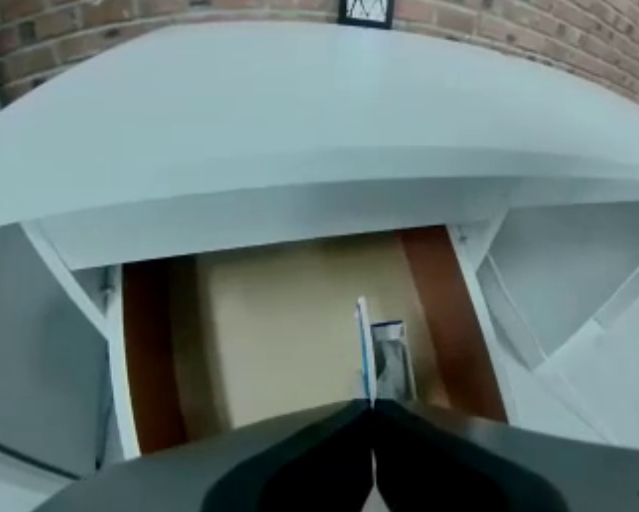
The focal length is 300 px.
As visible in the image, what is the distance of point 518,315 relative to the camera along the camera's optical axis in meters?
0.756

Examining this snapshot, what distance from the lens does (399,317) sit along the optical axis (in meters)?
0.332

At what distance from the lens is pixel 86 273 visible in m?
0.185

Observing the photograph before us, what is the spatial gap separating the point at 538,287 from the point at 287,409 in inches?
29.03

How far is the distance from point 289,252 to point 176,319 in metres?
0.145

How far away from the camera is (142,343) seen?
236 mm

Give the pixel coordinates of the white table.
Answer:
[321,126]

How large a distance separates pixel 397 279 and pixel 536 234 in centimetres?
59.1

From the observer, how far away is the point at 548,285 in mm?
645

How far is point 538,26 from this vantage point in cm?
57.0

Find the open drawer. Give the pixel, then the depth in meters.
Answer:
[261,343], 0.313 meters

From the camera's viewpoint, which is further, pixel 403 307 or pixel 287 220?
pixel 403 307

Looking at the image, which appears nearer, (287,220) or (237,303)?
(287,220)

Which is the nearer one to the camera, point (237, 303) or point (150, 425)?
point (150, 425)

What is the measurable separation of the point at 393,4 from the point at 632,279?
95.8cm

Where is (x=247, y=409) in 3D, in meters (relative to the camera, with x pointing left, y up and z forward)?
(0.076, -0.155, 0.288)

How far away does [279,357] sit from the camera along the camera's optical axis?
1.013ft

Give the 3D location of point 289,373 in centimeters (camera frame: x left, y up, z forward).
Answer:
(3.3, -12.2, 30.4)

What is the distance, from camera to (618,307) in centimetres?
65.9
